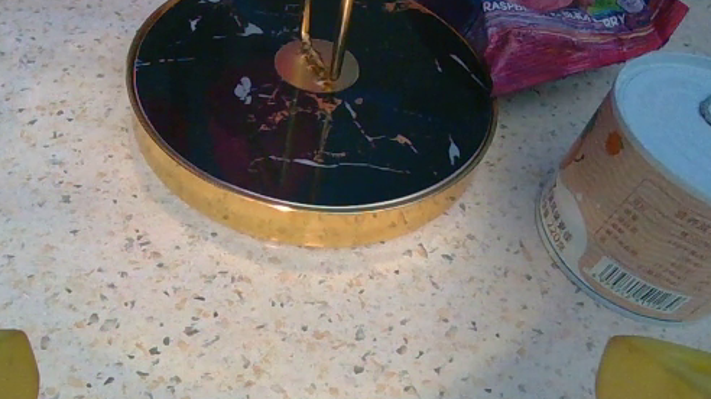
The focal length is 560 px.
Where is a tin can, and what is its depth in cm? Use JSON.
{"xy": [655, 204], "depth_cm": 16.7}
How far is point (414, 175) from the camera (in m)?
0.200
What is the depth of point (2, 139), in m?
0.218
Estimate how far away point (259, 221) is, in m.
0.194
